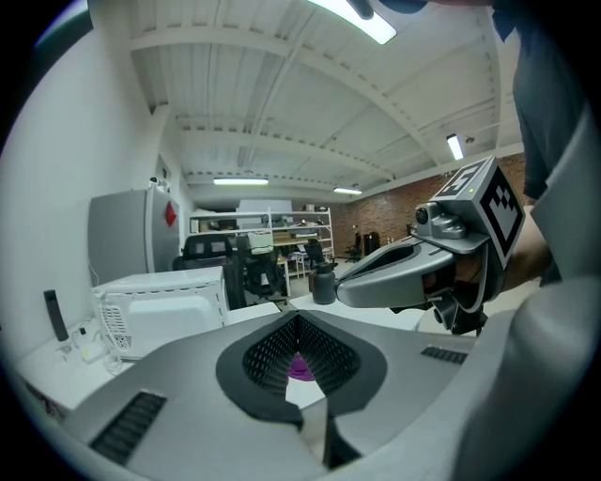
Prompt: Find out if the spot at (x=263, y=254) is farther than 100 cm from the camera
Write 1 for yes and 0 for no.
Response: 1

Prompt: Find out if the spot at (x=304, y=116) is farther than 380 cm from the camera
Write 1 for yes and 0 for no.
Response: 0

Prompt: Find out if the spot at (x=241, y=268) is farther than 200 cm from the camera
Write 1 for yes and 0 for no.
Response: 0

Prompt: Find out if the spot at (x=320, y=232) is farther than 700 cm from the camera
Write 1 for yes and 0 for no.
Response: 0

